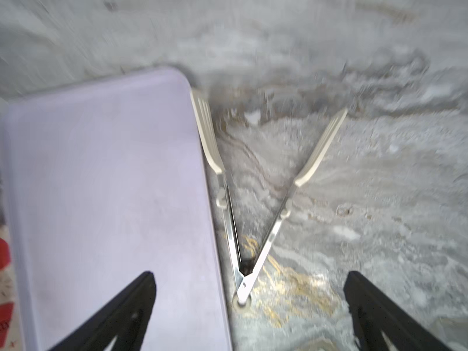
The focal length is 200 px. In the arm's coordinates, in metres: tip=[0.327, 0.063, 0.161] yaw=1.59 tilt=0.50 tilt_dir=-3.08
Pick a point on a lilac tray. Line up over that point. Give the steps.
Lilac tray: at (108, 210)
Going straight down, the gripper lands at: (260, 219)
Error right in the picture: about -0.200 m
Error up in the picture: about 0.008 m
Picture right, in the arm's axes = (cos(yaw), sin(yaw)) = (cos(1.59), sin(1.59)) = (-0.019, 1.000)
Picture up, in the arm's axes = (-sin(yaw), cos(yaw)) = (-1.000, -0.019)
Move = error right * picture right + error up * picture up = -0.200 * (-0.019, 1.000) + 0.008 * (-1.000, -0.019) = (-0.004, -0.200) m
Goal = tip + move = (0.327, 0.063) + (-0.004, -0.200) = (0.323, -0.137) m
Distance to move = sqrt((-0.004)^2 + (-0.200)^2) = 0.200 m
Already lined up (within 0.02 m)? 0.200 >= 0.02, so no
